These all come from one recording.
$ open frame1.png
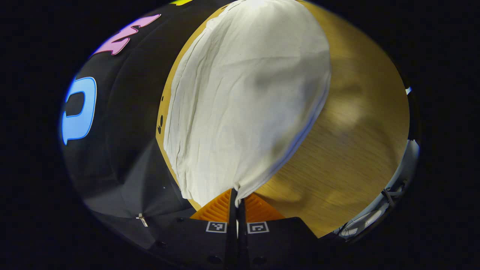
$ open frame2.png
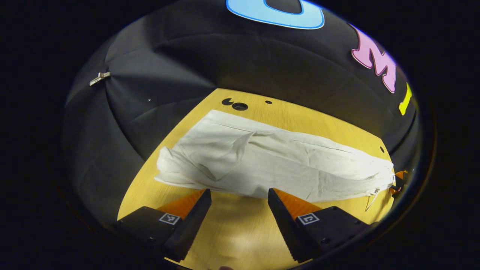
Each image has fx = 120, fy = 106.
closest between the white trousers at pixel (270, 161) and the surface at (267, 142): the white trousers at pixel (270, 161)
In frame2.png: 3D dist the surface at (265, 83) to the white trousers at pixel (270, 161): 0.351 m
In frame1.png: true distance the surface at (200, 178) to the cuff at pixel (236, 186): 0.110 m
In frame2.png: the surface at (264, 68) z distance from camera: 0.348 m
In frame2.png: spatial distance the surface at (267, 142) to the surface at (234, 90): 0.343 m
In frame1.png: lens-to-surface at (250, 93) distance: 0.129 m
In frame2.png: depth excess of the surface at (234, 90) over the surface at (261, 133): 0.213 m
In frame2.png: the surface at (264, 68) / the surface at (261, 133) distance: 0.275 m
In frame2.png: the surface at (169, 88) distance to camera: 0.408 m
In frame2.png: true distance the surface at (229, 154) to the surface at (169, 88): 0.426 m
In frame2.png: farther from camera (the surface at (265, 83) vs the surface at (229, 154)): the surface at (265, 83)
